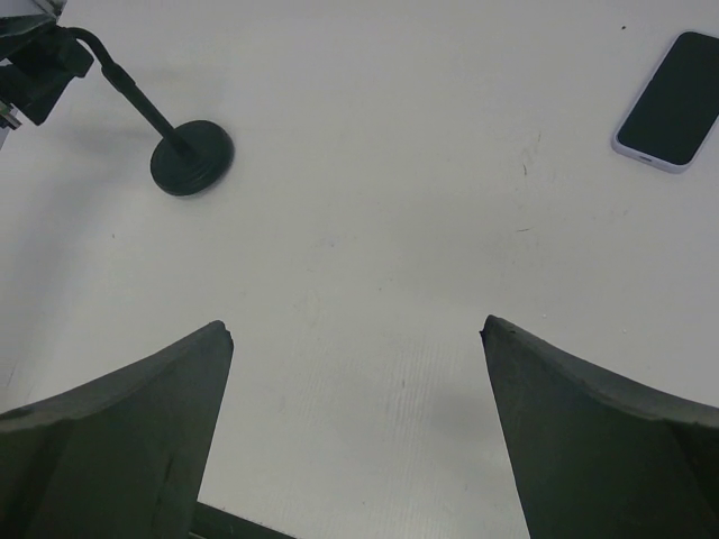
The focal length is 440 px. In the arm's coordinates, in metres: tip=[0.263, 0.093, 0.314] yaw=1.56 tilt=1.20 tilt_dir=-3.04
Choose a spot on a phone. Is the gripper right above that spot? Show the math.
Phone: at (665, 129)
Going straight down, the gripper lands at: (439, 381)
Error right in the image: about 0.233 m
Error up in the image: about 0.237 m
Image right, in the arm's axes = (cos(yaw), sin(yaw)) = (cos(1.56), sin(1.56)) = (0.011, 1.000)
Image up, in the arm's axes = (-sin(yaw), cos(yaw)) = (-1.000, 0.011)
Move = error right * image right + error up * image up = 0.233 * (0.011, 1.000) + 0.237 * (-1.000, 0.011) = (-0.234, 0.236) m
Target = tip + move = (0.263, 0.093) + (-0.234, 0.236) = (0.029, 0.329) m
Distance to move = sqrt((-0.234)^2 + 0.236^2) = 0.332 m
Lined up (within 0.02 m)? 0.332 >= 0.02, so no
